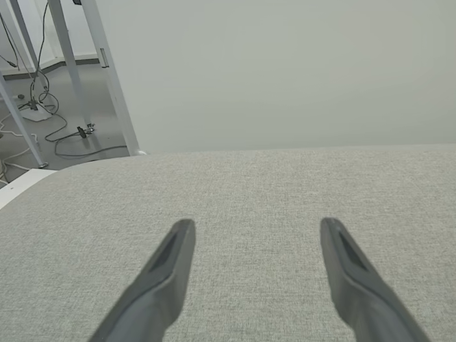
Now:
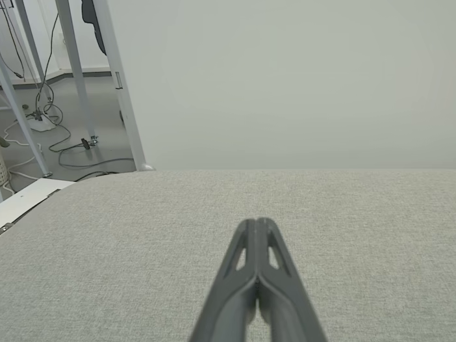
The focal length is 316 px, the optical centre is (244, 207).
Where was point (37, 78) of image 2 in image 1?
[31, 68]
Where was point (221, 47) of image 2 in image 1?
[214, 14]
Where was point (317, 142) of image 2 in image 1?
[324, 119]
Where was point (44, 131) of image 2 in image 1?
[40, 120]
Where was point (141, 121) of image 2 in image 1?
[132, 103]
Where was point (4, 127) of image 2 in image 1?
[0, 118]
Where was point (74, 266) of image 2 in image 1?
[43, 268]
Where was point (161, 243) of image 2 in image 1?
[144, 238]
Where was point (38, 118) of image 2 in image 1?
[33, 107]
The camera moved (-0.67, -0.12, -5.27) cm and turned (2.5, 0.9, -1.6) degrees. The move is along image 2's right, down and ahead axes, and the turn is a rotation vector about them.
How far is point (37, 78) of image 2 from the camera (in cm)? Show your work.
Match in image 1: (31, 68)
Lens distortion: too large to triangulate
Estimated depth ≈ 240.5 cm
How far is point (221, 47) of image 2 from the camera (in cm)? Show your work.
Match in image 1: (214, 14)
Lens distortion: small
Corrected for the turn = (214, 14) rotated by (-2.5, -0.9, 1.6) degrees = (215, 31)
Shift in y = 31 − 47 = -16 px
Pixels from centre = 31 − 207 = -176 px
Depth = (focal length × move down − pixels from centre × move ahead) / shift = (316 × (-0.12) − (-176) × (-5.27)) / (-16) = (-37.92 − 927.52) / (-16) = -965.44 / (-16) = 60.3 cm
